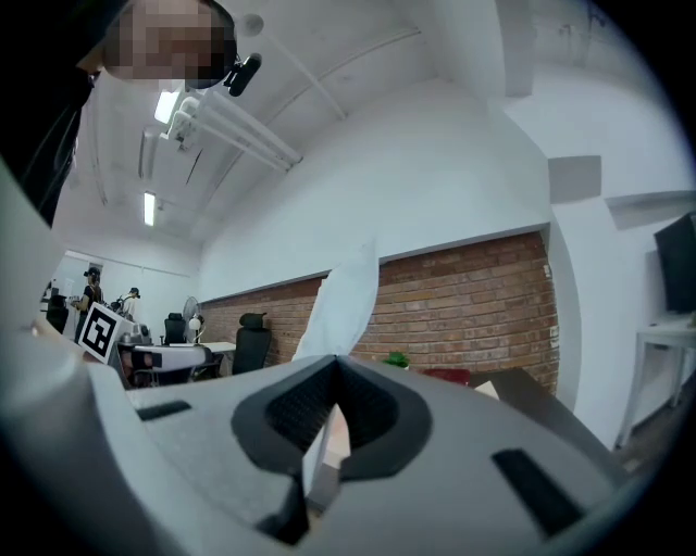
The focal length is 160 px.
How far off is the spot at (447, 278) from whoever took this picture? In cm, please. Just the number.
80.9

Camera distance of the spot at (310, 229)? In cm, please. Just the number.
126.5

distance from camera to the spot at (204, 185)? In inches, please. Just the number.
84.1

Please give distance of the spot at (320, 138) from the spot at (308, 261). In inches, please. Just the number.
56.1

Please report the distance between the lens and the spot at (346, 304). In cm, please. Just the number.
12.3

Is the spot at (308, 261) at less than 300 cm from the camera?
yep

